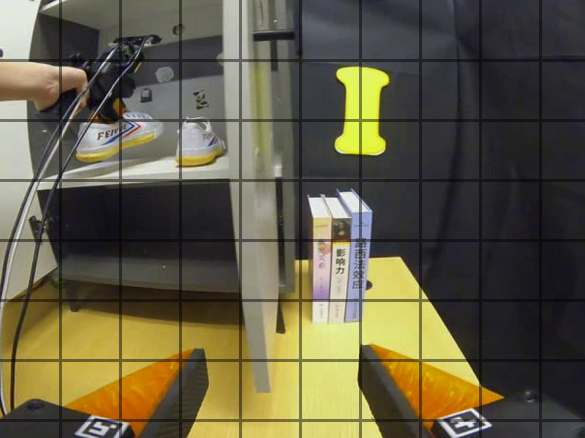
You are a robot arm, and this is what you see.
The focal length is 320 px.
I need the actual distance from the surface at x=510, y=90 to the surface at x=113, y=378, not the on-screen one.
114.2 cm
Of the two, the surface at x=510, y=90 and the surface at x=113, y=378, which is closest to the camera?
the surface at x=113, y=378
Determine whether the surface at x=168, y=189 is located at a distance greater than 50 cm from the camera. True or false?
true
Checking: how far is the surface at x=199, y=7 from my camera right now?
55.9 cm
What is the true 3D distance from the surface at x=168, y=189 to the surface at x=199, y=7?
54.7 cm
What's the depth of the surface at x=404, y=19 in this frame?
73.0 cm
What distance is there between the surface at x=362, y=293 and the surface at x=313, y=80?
63.2 cm
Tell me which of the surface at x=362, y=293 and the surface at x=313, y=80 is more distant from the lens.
the surface at x=313, y=80
